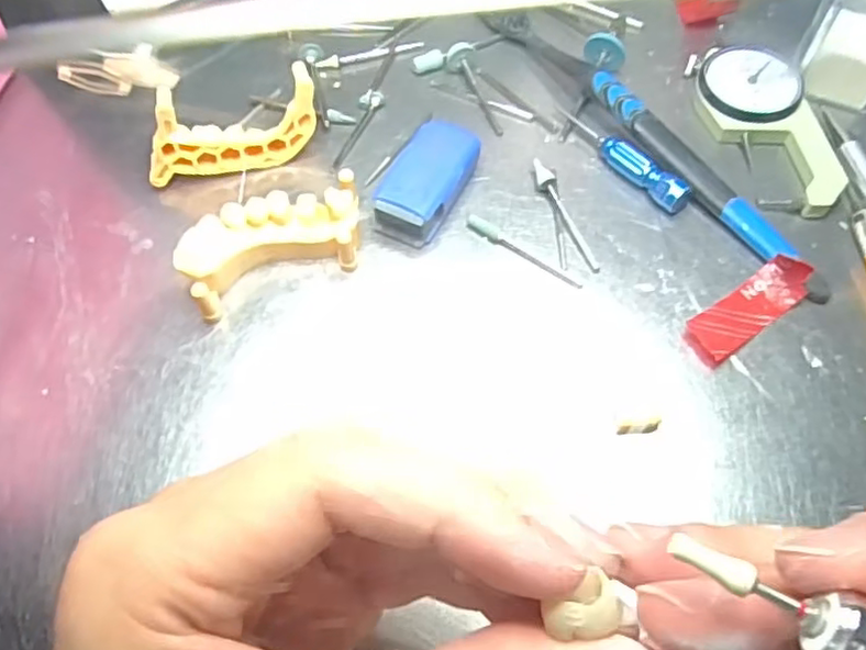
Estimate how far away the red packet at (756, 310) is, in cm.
22.6
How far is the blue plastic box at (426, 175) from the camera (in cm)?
24.7
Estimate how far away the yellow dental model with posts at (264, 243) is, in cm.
23.4
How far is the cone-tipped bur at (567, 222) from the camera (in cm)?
24.7
